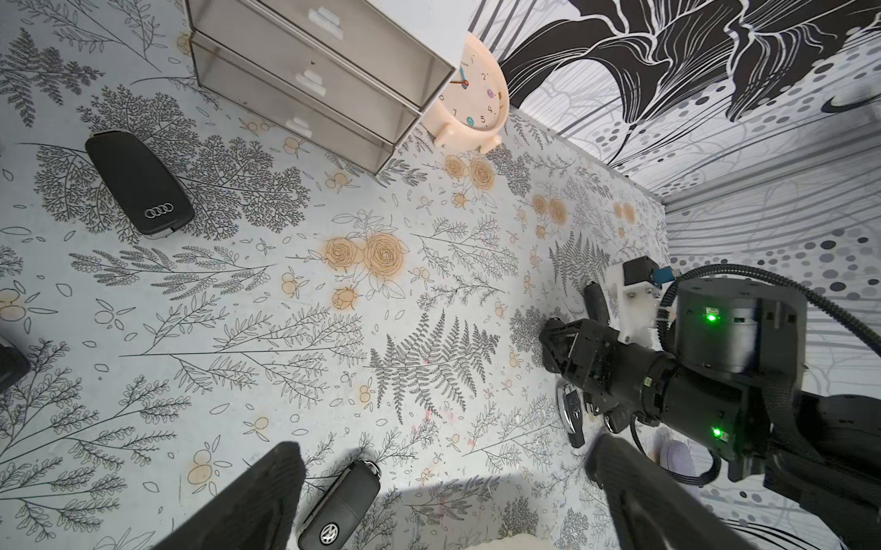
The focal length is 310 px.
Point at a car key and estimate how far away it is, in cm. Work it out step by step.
Location: (335, 518)
Edge pixels: (323, 496), (359, 522)
Apparent span = √((359 − 323)² + (522 − 496)²) = 44 px
Real span ≈ 3.5 cm
Distance = focal length × real span ÷ apparent span = 310 × 3.5 ÷ 44 = 24.7 cm
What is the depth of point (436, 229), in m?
0.345
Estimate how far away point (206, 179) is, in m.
0.237
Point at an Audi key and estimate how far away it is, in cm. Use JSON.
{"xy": [145, 188], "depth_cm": 20.2}
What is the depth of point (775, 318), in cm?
20.2
